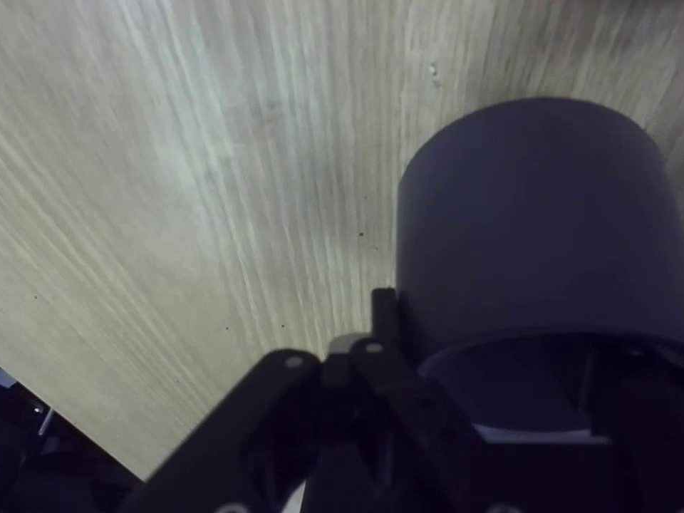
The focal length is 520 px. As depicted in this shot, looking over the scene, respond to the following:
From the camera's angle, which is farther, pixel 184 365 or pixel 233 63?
pixel 184 365

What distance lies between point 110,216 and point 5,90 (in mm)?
60

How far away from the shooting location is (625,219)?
127mm

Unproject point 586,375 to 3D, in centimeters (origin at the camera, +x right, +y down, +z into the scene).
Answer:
(6.4, 3.1, 13.2)

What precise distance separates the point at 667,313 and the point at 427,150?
0.277ft

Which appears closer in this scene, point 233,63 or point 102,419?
point 233,63

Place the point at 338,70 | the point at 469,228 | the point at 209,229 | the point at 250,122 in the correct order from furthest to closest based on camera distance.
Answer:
the point at 209,229 → the point at 250,122 → the point at 338,70 → the point at 469,228

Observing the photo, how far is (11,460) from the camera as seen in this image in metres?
1.382

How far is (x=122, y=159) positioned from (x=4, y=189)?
61 mm

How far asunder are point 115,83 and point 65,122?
30 millimetres

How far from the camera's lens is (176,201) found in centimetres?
21.6

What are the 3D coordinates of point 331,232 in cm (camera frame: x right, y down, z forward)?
(-0.4, -1.0, 21.7)

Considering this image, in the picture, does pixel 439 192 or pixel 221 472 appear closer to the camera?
pixel 221 472

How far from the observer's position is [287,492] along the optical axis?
0.366 ft

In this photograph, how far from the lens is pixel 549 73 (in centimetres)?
14.9

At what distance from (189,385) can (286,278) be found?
155mm

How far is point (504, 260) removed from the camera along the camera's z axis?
0.414 ft

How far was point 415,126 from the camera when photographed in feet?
0.557

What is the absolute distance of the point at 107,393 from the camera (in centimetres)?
38.6

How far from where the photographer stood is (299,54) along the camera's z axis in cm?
15.6

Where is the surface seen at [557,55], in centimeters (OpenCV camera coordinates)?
(6.1, -5.7, 14.4)

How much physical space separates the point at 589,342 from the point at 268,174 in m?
0.124

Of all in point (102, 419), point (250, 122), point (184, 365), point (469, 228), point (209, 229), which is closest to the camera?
point (469, 228)
